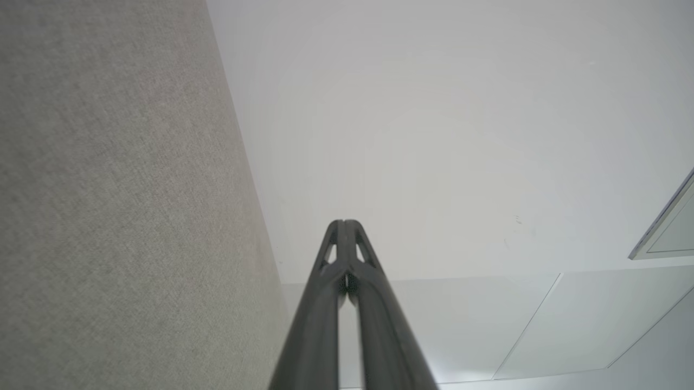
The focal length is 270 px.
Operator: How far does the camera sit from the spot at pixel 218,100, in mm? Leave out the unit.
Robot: 321
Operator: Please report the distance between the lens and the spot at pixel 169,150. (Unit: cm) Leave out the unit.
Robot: 22.0
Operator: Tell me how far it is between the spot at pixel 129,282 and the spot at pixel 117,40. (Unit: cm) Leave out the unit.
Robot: 16.1
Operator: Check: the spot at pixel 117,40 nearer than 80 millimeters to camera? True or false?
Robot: false
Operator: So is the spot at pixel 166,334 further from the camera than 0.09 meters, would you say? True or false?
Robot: true
